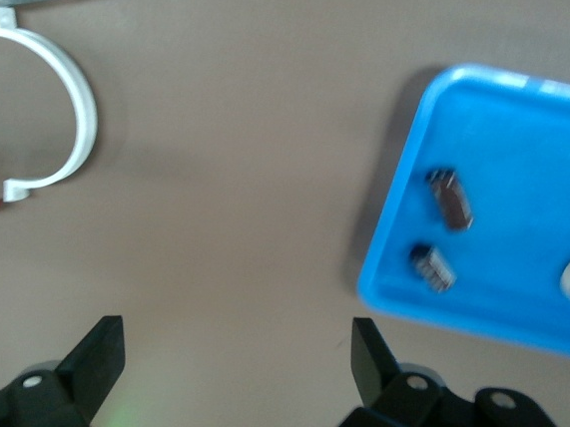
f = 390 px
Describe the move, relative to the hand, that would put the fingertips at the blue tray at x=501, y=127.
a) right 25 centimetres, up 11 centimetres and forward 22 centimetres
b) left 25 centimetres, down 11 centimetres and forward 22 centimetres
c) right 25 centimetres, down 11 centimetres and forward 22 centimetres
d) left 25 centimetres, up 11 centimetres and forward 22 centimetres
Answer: a)
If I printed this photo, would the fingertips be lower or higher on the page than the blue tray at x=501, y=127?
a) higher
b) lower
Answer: b)
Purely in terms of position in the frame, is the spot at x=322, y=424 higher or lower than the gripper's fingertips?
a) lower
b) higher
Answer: a)
